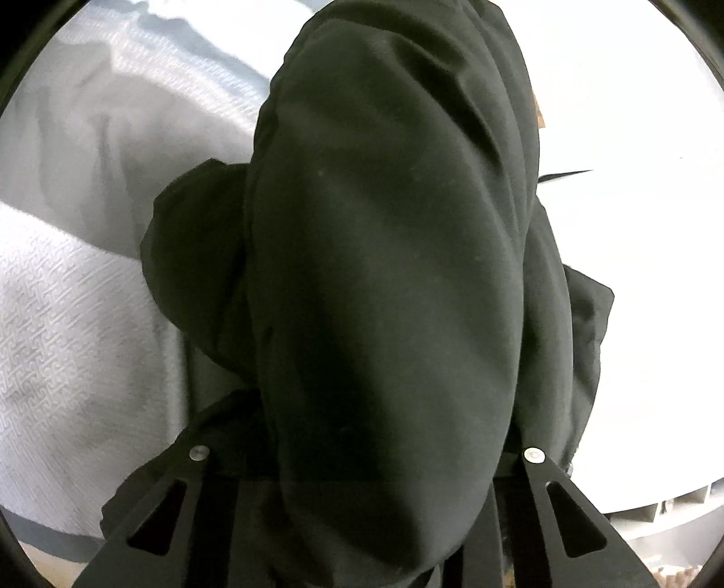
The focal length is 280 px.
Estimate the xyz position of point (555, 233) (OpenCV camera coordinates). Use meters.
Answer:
(1.149, -0.457, 1.397)

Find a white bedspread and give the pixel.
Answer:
(54, 339)

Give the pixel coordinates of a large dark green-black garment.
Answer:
(384, 248)

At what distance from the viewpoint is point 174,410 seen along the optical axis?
113 millimetres

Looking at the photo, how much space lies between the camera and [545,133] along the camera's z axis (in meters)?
1.200

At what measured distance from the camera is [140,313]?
0.352 feet

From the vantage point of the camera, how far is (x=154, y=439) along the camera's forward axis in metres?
0.098

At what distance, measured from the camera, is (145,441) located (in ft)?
0.306

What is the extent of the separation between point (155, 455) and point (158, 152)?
0.669 ft

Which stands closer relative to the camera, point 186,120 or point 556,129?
point 186,120

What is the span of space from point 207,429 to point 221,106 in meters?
0.288

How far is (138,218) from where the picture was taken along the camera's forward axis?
10.8cm

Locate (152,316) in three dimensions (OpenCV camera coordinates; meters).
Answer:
(-0.112, 0.004, 0.113)

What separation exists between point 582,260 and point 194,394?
176.1cm

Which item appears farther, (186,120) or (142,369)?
(186,120)

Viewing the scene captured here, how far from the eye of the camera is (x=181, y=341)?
126 mm

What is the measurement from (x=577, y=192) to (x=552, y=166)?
9.58 inches

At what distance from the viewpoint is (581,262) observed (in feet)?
4.084

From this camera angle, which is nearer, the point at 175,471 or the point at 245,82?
the point at 175,471
